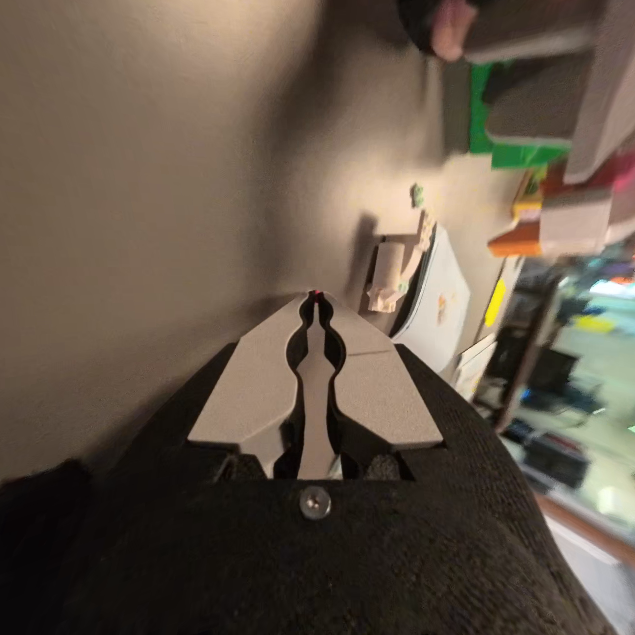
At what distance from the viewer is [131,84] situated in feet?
0.268

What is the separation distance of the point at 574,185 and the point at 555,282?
2460 millimetres

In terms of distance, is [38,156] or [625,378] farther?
[625,378]

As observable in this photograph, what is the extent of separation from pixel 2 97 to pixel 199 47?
5.9 centimetres

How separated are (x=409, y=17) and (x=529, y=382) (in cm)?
335.1

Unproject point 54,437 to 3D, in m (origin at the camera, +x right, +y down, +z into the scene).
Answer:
(-0.090, 0.041, 0.091)

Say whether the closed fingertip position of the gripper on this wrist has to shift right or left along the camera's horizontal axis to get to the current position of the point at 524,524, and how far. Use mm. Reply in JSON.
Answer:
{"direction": "right", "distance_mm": 39}

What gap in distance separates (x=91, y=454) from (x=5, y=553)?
1.39 inches

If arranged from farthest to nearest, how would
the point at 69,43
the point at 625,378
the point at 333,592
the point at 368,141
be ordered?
1. the point at 625,378
2. the point at 368,141
3. the point at 69,43
4. the point at 333,592

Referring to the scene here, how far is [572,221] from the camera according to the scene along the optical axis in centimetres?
8.6

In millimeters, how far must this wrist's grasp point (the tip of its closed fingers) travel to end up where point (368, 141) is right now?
97

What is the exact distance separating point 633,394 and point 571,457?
4.718 meters

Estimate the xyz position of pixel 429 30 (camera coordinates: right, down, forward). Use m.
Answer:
(0.060, -0.154, 0.143)

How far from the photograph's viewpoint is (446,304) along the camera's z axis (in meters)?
0.305

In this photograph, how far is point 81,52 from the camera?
0.240 feet

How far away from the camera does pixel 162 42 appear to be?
8.4 centimetres

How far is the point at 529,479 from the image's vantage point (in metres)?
3.481

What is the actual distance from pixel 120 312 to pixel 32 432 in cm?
4.6

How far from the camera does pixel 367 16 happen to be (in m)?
0.135

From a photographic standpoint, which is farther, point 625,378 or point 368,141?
point 625,378

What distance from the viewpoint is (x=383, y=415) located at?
7.1cm

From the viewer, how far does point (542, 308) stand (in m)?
1.998

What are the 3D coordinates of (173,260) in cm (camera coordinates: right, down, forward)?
(-5.6, -2.2, 10.3)

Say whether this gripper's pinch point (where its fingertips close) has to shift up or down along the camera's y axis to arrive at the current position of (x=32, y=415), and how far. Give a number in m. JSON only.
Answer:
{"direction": "down", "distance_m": 0.045}

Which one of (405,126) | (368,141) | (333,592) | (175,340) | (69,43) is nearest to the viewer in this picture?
(333,592)

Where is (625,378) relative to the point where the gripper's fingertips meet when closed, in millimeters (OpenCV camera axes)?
(5225, 1044, 4370)

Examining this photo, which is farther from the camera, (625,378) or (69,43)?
(625,378)
